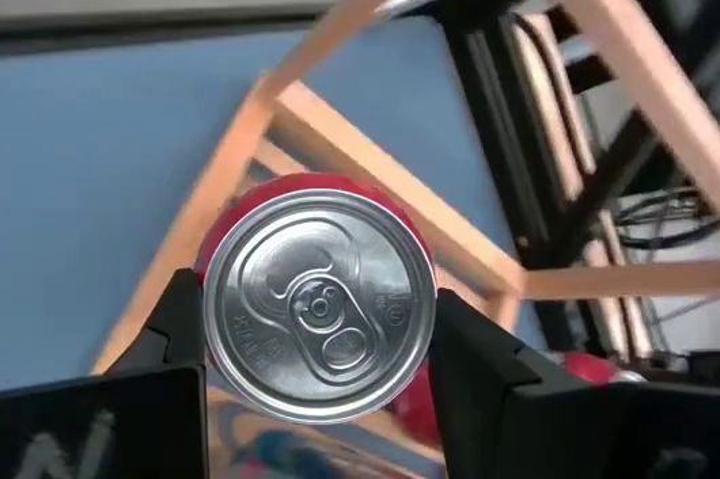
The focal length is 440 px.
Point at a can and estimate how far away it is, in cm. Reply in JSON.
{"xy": [315, 266], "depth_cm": 9.3}
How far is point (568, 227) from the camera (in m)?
0.33
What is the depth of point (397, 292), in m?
0.09
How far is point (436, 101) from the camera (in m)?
0.36
